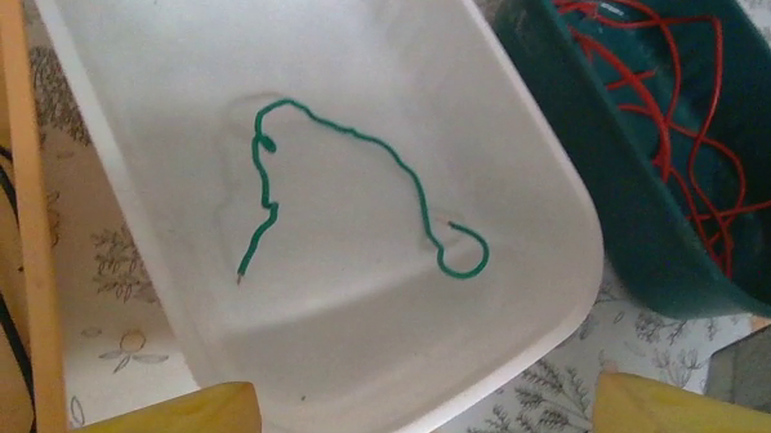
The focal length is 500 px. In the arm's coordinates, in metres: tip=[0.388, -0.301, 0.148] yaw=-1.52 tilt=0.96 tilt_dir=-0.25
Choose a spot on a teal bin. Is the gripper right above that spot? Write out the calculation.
Teal bin: pixel (555, 65)
Spot straight below the gripper: (337, 425)
Error right in the picture ≈ 0.104 m
Error up in the picture ≈ 0.174 m
Picture right, in the arm's axes = (cos(yaw), sin(yaw)) = (cos(-1.52), sin(-1.52)) = (0.051, -0.999)
Picture up, in the arm's axes = (-sin(yaw), cos(yaw)) = (0.999, 0.051)
Move = error right · picture right + error up · picture up = 0.104 · (0.051, -0.999) + 0.174 · (0.999, 0.051) = (0.179, -0.095) m
Target = tip + move = (0.388, -0.301) + (0.179, -0.095) = (0.567, -0.396) m
Length of the move = √(0.179² + (-0.095)²) = 0.203 m
Lined up (within 0.02 m)? 0.203 ≥ 0.02, so no
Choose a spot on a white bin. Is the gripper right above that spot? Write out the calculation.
White bin: pixel (129, 65)
Spot straight below the gripper: (337, 425)
Error right in the picture ≈ -0.093 m
Error up in the picture ≈ 0.150 m
Picture right, in the arm's axes = (cos(yaw), sin(yaw)) = (cos(-1.52), sin(-1.52)) = (0.051, -0.999)
Picture up, in the arm's axes = (-sin(yaw), cos(yaw)) = (0.999, 0.051)
Move = error right · picture right + error up · picture up = -0.093 · (0.051, -0.999) + 0.150 · (0.999, 0.051) = (0.145, 0.101) m
Target = tip + move = (0.388, -0.301) + (0.145, 0.101) = (0.533, -0.200) m
Length of the move = √(0.145² + 0.101²) = 0.177 m
Lined up (within 0.02 m)? 0.177 ≥ 0.02, so no
